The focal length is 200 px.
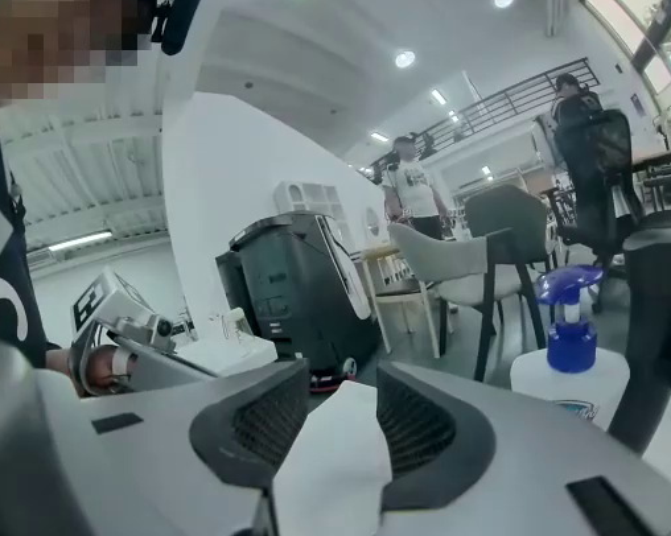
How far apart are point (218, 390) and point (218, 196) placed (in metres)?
2.429

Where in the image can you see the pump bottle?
(567, 361)

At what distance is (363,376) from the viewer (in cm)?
108.2

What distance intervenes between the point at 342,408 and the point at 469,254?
55.8 centimetres

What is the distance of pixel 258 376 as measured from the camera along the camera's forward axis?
80mm

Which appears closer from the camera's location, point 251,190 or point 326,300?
point 326,300

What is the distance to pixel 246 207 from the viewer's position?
2201 millimetres

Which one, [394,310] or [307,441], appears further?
[394,310]

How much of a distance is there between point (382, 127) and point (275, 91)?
3.421 meters

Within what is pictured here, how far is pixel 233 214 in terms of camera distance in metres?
2.058

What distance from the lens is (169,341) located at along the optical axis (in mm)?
177

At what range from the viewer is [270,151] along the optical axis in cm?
263.6

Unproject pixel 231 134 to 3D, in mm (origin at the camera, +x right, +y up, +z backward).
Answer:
(-1415, 1817, -2226)

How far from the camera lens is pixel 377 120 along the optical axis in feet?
17.646

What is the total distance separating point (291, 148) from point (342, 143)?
12.965ft

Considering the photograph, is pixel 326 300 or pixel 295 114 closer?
pixel 326 300

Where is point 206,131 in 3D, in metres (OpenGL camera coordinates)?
(-1.626, 1.714, -1.956)

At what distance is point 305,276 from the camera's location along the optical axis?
1.084 metres
